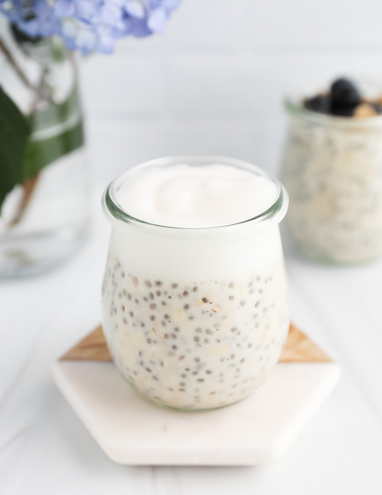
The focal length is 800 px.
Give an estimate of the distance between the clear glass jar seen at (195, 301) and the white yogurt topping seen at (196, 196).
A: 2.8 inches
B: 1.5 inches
B
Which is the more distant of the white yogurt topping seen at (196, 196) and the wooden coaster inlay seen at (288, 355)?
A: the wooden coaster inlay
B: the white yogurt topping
A
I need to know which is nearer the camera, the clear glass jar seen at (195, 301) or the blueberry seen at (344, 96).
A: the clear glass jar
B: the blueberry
A
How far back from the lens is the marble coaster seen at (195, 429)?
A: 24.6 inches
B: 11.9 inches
B
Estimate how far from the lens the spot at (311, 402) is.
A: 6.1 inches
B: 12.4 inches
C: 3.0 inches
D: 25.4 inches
B
